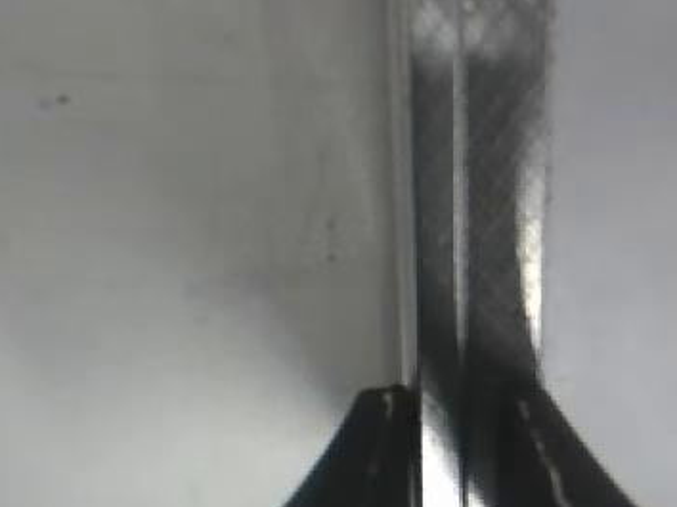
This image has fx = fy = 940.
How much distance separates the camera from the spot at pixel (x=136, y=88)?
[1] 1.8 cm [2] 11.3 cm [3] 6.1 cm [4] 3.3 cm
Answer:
2
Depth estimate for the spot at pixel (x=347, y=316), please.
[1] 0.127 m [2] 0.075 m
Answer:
1
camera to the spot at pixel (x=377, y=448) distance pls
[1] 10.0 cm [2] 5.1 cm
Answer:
1
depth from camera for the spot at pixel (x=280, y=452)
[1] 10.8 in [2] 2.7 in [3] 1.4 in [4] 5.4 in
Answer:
4
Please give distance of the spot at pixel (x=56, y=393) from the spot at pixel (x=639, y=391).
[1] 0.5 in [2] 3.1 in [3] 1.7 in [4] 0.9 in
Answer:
2
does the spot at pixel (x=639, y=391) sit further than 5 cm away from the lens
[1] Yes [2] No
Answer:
1
